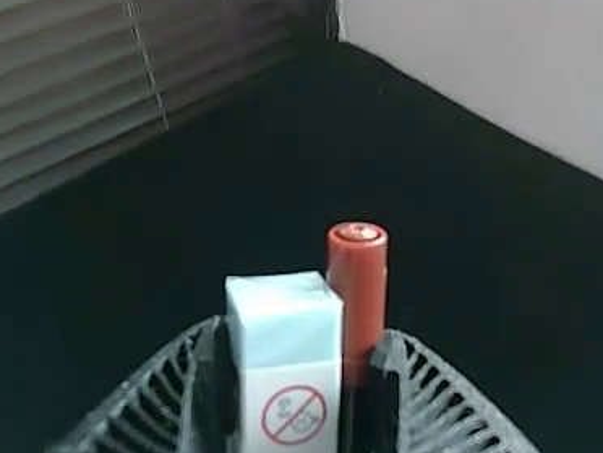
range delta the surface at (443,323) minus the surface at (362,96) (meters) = -0.190
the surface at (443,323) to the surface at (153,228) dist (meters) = 0.235
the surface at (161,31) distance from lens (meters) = 0.584
